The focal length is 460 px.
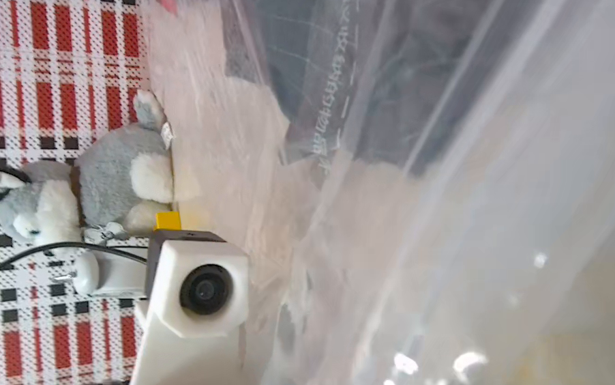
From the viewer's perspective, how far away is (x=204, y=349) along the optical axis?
0.170 meters

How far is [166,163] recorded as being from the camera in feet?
1.983

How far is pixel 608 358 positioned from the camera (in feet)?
0.345

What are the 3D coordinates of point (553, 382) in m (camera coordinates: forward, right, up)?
(0.117, 0.063, -0.046)

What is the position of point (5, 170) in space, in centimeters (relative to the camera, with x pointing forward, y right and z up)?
(54.8, -36.9, 2.3)

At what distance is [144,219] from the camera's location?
0.599m

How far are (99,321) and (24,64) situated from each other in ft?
1.297

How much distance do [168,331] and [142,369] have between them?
0.057 ft

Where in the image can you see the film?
(412, 328)

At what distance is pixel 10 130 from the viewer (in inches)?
27.23

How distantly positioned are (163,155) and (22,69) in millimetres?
294

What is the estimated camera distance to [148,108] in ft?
2.022

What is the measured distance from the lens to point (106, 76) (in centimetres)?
75.3

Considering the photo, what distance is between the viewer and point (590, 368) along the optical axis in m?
0.109
